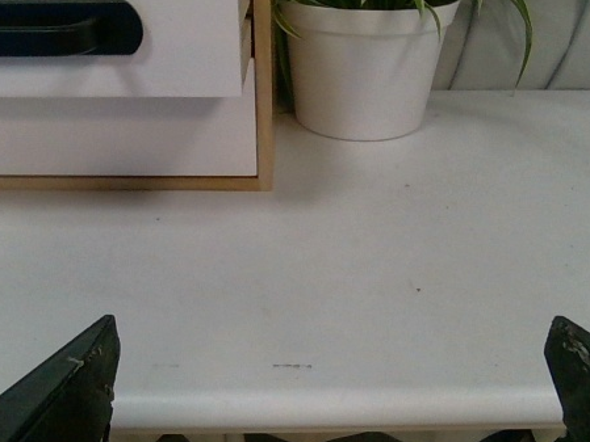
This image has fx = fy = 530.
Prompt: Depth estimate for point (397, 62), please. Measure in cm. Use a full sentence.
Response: The z-distance from the camera to point (397, 62) is 49.1 cm.

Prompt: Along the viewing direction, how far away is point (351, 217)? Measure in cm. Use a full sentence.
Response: From the lens, point (351, 217) is about 42.1 cm away.

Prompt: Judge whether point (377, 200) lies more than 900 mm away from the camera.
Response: nope

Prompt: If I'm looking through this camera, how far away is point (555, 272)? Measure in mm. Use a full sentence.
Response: Measured from the camera, point (555, 272) is 368 mm away.

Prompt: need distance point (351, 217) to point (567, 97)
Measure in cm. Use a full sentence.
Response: The estimated distance from point (567, 97) to point (351, 217) is 40.3 cm.

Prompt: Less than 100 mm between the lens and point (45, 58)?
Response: nope

